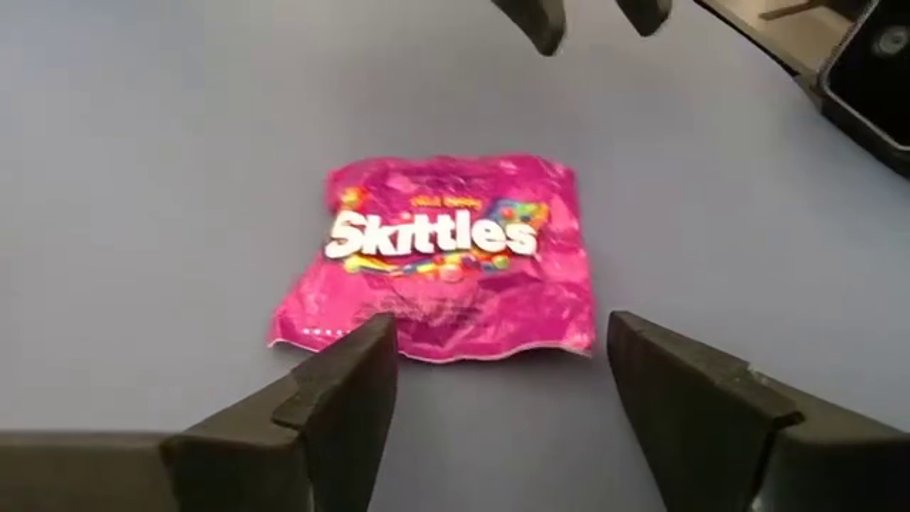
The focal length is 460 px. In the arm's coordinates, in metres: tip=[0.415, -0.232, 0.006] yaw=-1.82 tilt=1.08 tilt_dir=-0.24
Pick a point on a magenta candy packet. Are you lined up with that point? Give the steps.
Magenta candy packet: pixel (452, 249)
Where the gripper would land if it went straight down: (501, 340)
Offset right in the picture ≈ -0.012 m
Offset up in the picture ≈ 0.025 m
Picture right, in the arm's axes = (cos(yaw), sin(yaw)) = (cos(-1.82), sin(-1.82)) = (-0.247, -0.969)
Picture up, in the arm's axes = (-sin(yaw), cos(yaw)) = (0.969, -0.247)
Move = offset right * picture right + offset up * picture up = -0.012 * (-0.247, -0.969) + 0.025 * (0.969, -0.247) = (0.027, 0.005) m
Goal = tip + move = (0.415, -0.232) + (0.027, 0.005) = (0.442, -0.227) m
Length of the move = sqrt(0.027^2 + 0.005^2) = 0.027 m
Lined up (within 0.02 m)? 0.027 >= 0.02, so no
